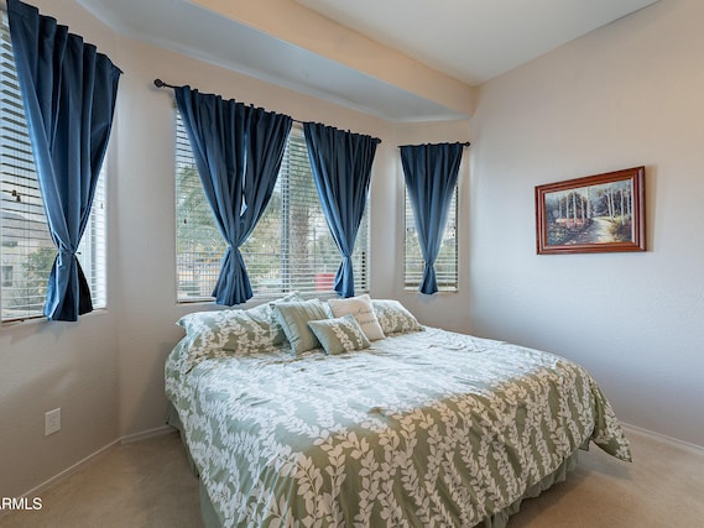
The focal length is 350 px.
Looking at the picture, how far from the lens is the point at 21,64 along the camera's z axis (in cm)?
171

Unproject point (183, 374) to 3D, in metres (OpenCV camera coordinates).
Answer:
(-0.97, 0.64, 2.00)

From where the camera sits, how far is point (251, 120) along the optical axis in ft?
9.13

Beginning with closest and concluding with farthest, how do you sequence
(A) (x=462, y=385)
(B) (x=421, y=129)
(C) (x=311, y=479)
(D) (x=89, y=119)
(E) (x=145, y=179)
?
1. (C) (x=311, y=479)
2. (A) (x=462, y=385)
3. (D) (x=89, y=119)
4. (E) (x=145, y=179)
5. (B) (x=421, y=129)

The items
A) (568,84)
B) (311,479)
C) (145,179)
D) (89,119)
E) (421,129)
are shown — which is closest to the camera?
(311,479)

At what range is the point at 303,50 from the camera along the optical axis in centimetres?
251

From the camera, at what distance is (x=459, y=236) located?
3729mm

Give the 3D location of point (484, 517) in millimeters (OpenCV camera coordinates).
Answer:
(536, 1027, 1418)

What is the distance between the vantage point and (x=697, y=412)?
7.58ft

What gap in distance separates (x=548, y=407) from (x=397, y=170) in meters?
2.68

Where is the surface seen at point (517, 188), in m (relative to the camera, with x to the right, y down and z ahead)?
(1.55, -0.70, 3.27)

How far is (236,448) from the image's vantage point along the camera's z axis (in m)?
1.31

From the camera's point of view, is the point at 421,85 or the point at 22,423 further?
the point at 421,85

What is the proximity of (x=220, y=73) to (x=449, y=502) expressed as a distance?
3.10m

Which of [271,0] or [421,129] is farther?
[421,129]

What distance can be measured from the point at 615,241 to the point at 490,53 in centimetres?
188

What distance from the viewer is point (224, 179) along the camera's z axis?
8.58 ft

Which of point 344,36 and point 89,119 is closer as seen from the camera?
point 89,119

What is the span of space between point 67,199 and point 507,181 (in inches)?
135

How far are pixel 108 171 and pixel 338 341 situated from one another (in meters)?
1.89

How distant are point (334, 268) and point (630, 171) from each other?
2.46 m

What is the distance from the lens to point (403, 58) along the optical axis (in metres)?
3.07

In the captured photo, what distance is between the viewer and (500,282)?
3447 millimetres
